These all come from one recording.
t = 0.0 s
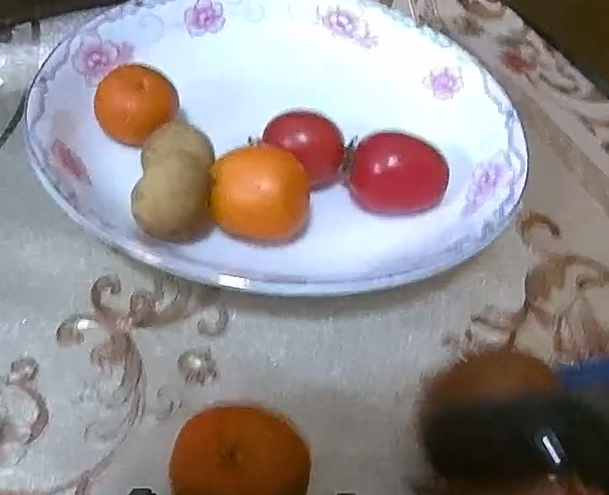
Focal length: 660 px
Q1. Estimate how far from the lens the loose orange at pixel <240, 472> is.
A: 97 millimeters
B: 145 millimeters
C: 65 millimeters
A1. B: 145 millimeters

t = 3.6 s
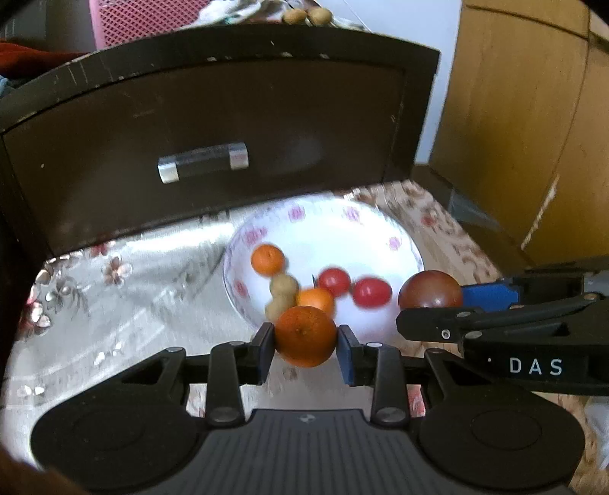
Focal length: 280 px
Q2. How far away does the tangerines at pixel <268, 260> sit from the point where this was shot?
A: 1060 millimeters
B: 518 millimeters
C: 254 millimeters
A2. C: 254 millimeters

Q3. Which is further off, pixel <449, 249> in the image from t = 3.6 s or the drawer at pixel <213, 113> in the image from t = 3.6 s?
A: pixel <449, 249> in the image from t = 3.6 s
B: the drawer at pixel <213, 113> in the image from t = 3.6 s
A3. A: pixel <449, 249> in the image from t = 3.6 s

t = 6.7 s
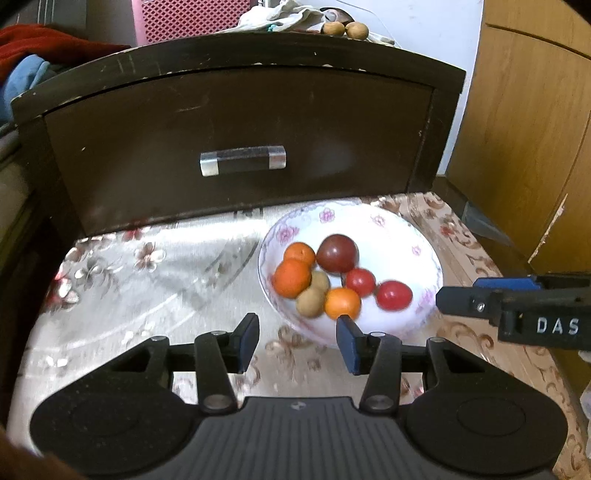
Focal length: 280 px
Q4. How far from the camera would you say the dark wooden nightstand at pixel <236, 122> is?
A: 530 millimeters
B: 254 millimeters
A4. B: 254 millimeters

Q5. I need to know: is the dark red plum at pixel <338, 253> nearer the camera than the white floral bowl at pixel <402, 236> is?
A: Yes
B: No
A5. A: Yes

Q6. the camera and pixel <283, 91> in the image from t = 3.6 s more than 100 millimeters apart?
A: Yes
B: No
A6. A: Yes

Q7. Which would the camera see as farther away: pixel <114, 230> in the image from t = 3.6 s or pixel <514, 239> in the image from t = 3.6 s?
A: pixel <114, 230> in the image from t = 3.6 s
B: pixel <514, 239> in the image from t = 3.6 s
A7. B: pixel <514, 239> in the image from t = 3.6 s

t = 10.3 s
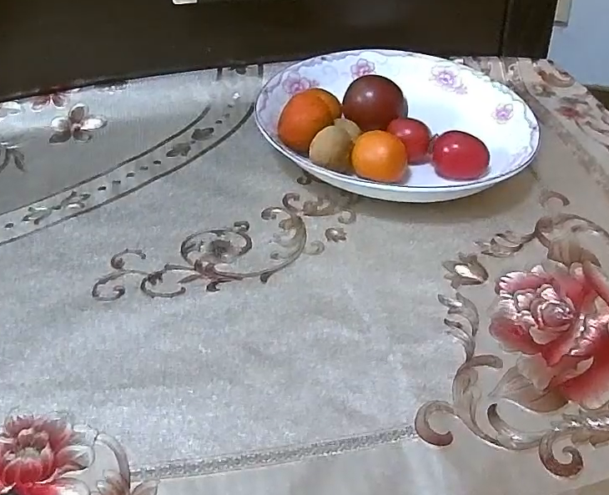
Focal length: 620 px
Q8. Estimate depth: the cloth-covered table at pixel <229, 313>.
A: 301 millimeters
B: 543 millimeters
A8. A: 301 millimeters

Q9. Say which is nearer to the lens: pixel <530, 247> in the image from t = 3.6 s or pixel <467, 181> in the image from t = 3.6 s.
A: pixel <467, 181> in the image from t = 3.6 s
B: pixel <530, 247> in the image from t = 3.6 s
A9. B: pixel <530, 247> in the image from t = 3.6 s

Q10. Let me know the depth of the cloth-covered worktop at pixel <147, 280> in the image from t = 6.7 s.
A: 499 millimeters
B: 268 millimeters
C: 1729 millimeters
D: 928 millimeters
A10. B: 268 millimeters

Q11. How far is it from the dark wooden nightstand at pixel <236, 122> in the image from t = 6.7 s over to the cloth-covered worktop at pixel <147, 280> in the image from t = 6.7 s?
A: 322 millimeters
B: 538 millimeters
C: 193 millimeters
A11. C: 193 millimeters

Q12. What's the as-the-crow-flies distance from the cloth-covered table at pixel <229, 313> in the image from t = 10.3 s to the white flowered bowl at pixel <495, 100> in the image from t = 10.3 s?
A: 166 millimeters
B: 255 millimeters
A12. B: 255 millimeters

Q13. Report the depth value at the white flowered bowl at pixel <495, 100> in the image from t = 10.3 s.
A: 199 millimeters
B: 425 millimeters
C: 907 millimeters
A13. B: 425 millimeters

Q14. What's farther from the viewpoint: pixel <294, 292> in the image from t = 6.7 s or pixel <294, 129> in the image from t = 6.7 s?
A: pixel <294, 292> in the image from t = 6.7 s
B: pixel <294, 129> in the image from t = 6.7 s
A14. B: pixel <294, 129> in the image from t = 6.7 s

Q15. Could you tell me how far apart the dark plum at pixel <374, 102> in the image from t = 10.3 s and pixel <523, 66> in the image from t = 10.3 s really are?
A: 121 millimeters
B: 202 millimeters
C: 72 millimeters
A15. B: 202 millimeters

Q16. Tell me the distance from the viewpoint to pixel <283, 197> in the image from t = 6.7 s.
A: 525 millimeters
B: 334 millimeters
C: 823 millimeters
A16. B: 334 millimeters

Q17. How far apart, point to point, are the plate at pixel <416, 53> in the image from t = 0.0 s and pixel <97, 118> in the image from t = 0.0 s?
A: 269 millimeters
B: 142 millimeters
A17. B: 142 millimeters

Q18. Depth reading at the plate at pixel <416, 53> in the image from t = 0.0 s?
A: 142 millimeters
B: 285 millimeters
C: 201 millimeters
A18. B: 285 millimeters

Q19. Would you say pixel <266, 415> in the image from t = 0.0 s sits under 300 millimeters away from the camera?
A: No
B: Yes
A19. B: Yes

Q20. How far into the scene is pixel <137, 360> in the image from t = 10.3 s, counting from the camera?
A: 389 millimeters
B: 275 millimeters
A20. B: 275 millimeters

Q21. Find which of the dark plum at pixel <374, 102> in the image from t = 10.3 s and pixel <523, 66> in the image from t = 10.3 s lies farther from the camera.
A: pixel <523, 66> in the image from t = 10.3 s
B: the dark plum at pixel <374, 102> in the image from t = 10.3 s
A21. A: pixel <523, 66> in the image from t = 10.3 s

